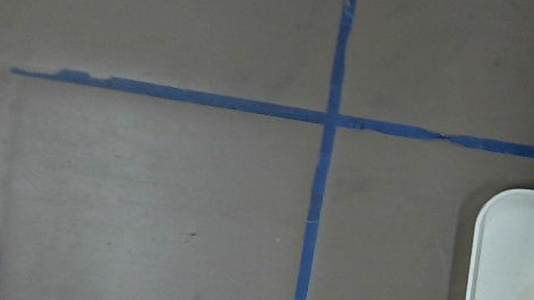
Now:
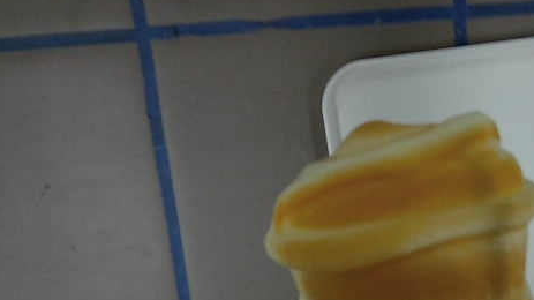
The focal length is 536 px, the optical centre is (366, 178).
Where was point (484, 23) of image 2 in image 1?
out of view
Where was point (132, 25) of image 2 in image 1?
[324, 110]
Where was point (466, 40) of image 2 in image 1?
out of view
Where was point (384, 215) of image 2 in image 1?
out of view
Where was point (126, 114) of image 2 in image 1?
[291, 185]
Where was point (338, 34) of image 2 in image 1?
[503, 160]
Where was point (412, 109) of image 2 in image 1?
out of view
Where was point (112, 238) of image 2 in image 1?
[239, 297]
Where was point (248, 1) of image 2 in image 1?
[433, 113]
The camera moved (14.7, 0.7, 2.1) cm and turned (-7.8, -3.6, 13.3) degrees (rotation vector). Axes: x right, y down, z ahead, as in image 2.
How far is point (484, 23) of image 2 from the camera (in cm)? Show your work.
Same point in image 1: out of view, so can't triangulate
Depth ~ 40.6 cm
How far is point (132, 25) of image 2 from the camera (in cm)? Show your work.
Same point in image 1: (324, 110)
Lens distortion: small
With the camera's turn undone = (324, 110) rotated by (7.8, 3.6, -13.3) degrees = (333, 43)
Disparity in x = 333 - 132 = 201 px
Pixels from centre = 333 - 366 = -33 px
Depth = (focal length * move right - pixels from centre * move ahead) / disparity = (536 * 14.7 - (-33) * 2.1) / 201 = (7879.2 - (-69.3)) / 201 = 7948.5 / 201 = 39.5 cm
